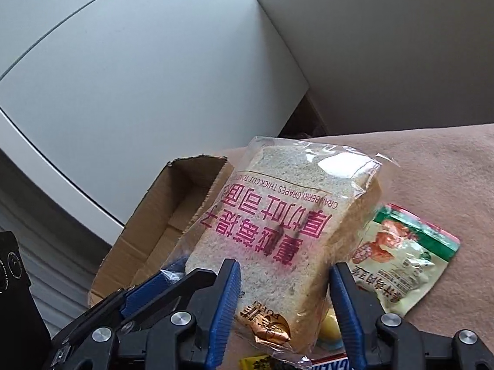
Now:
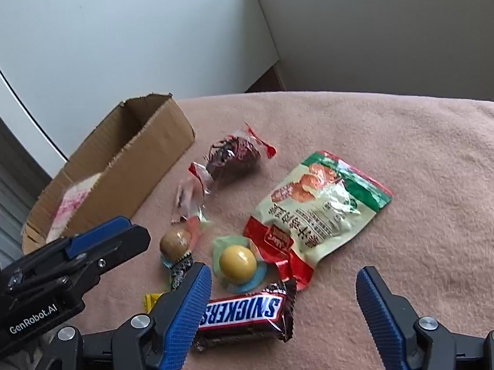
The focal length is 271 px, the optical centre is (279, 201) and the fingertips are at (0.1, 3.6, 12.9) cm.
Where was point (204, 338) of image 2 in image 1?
out of view
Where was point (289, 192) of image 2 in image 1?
[368, 252]
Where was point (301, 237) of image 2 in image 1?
[386, 295]
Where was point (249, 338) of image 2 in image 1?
out of view
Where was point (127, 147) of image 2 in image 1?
[198, 219]
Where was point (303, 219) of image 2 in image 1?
[386, 279]
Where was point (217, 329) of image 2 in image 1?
out of view
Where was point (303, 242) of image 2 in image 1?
[388, 299]
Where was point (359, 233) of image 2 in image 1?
[435, 283]
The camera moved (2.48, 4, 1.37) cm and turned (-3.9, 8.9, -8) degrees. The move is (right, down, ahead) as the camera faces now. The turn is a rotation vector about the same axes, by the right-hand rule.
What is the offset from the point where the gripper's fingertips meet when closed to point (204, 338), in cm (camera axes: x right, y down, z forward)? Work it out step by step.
Same point in image 1: out of view, so can't triangulate
Depth ~ 15.1 cm
Right of the camera ~ -4.7 cm
Down from the camera ~ 8.7 cm
From the fingertips = (right, down, depth) - fingertips = (-4.7, 8.7, 15.1) - (0.1, 3.6, 12.9) = (-4.8, 5.1, 2.2) cm
Would closing now pinch that exact spot? no
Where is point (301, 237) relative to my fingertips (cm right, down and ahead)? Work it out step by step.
Same point in image 1: (386, 295)
Lens distortion: too large to triangulate
Depth ~ 17.4 cm
Right of the camera = (x - centre x) * depth / focal length = (301 - 279) * 17.4 / 271 = 1.4 cm
Down from the camera = (y - centre y) * depth / focal length = (237 - 201) * 17.4 / 271 = 2.3 cm
From the fingertips = (right, down, depth) - fingertips = (1.4, 2.3, 17.4) - (0.1, 3.6, 12.9) = (1.3, -1.3, 4.5) cm
Would closing now pinch that exact spot? no
